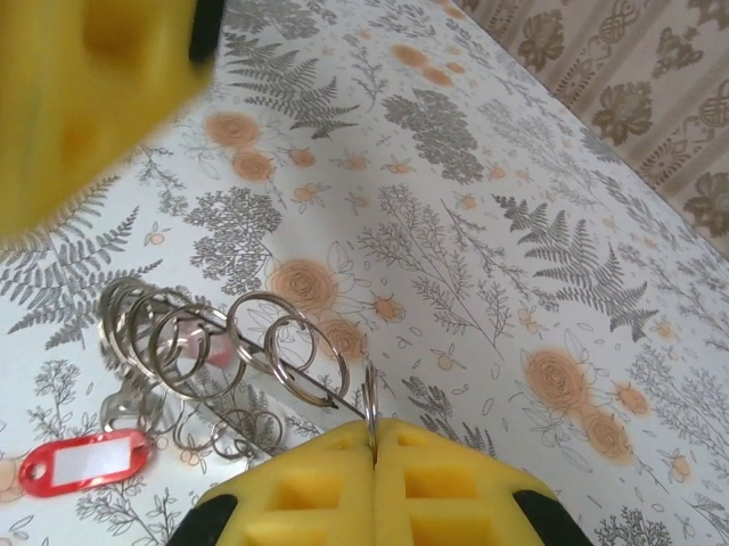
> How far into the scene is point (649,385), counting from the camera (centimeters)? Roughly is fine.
31
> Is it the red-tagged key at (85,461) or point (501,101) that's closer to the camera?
red-tagged key at (85,461)
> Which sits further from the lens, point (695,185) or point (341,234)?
point (695,185)
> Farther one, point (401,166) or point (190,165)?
point (401,166)
